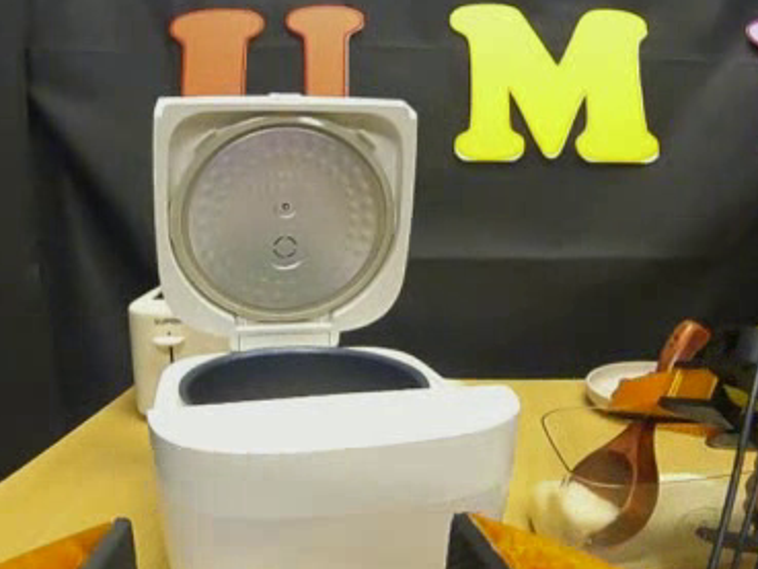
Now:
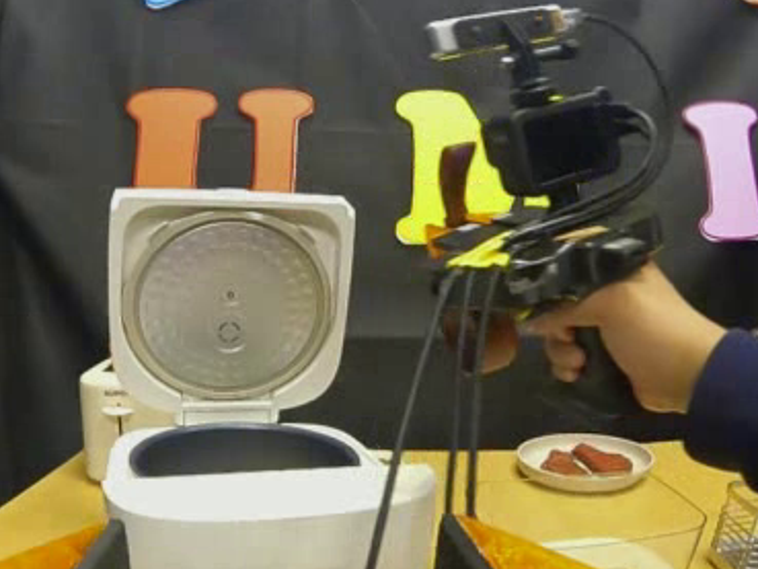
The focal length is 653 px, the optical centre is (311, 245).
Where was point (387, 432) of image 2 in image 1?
[452, 357]
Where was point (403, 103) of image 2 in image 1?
[457, 17]
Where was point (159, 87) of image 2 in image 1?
[202, 8]
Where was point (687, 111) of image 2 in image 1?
[750, 28]
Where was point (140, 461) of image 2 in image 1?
[192, 389]
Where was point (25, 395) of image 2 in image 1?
[74, 329]
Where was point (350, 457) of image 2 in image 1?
[416, 379]
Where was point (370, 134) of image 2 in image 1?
[424, 49]
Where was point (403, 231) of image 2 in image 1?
[462, 146]
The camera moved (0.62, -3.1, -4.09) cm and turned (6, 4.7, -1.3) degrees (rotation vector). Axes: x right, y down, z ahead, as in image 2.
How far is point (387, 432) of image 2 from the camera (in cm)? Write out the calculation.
Same point in image 1: (452, 357)
Lens distortion: too large to triangulate
Estimated depth ≈ 103.6 cm
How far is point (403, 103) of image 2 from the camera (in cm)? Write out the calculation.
Same point in image 1: (457, 17)
Lens distortion: too large to triangulate
Estimated depth ≈ 108.8 cm
